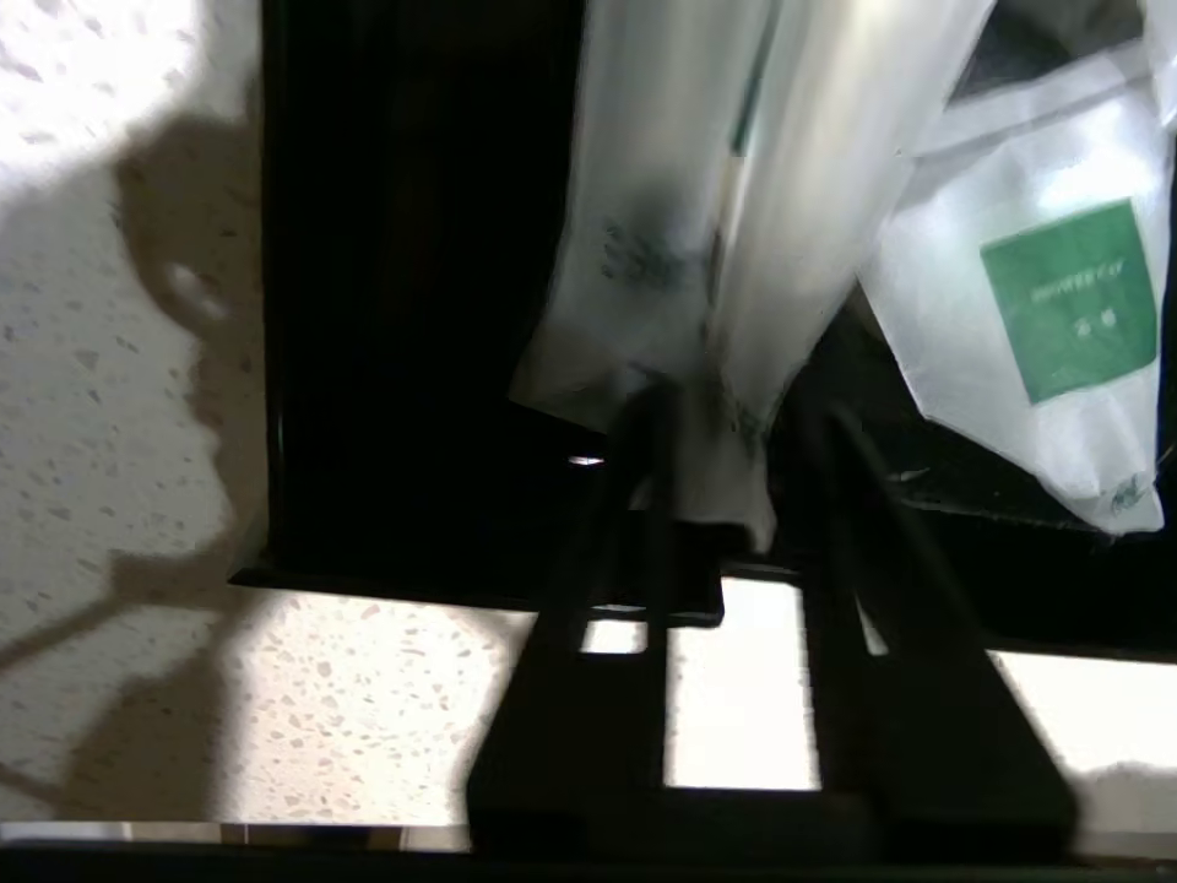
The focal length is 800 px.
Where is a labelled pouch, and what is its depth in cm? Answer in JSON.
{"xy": [1017, 267], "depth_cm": 13.7}
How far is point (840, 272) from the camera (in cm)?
12.5
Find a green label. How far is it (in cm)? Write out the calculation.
Location: (1066, 271)
Edge pixels: (1053, 222), (1105, 381)
Apparent span = √((1105 - 1053)² + (381 - 222)²) = 167 px
Real span ≈ 2.9 cm
Depth = focal length · real span / apparent span = 800 · 2.9 / 167 = 13.9 cm
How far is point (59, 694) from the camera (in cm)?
19.8
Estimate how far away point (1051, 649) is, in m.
0.166
